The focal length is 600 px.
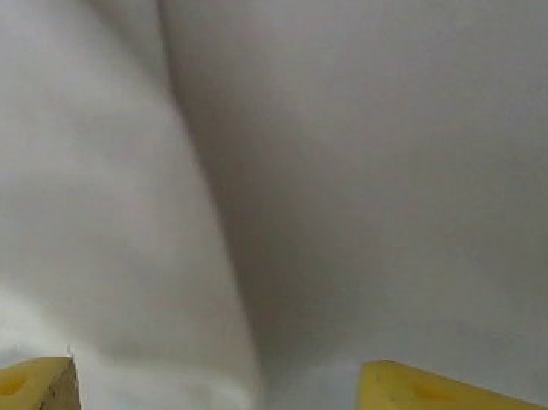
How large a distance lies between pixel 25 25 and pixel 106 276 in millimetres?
58

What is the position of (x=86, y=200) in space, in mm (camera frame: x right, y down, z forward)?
(-41, -1, 126)

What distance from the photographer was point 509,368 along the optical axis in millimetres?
116

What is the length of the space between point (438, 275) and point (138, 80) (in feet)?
0.237

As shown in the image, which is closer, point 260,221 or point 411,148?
point 411,148

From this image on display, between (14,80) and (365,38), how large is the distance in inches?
3.00

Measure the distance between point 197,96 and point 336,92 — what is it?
0.034m

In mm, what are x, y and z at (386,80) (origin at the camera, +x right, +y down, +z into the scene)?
(21, -23, 114)

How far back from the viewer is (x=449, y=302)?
0.388 feet

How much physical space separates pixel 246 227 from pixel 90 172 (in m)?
0.037

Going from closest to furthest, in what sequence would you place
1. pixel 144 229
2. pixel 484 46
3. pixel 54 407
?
1. pixel 54 407
2. pixel 484 46
3. pixel 144 229

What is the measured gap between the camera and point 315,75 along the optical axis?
0.396 ft

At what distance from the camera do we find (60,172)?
0.127 m

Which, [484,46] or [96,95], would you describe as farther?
[96,95]

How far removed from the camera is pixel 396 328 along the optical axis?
0.125 meters

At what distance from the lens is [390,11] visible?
111mm

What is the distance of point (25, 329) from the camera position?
12.4 cm

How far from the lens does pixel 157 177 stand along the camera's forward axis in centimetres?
12.5

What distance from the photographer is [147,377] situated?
4.80 inches

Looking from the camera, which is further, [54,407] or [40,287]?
[40,287]

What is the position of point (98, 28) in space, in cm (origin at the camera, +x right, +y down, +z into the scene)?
(-3.8, -3.9, 12.6)

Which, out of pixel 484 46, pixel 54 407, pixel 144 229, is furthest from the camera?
pixel 144 229
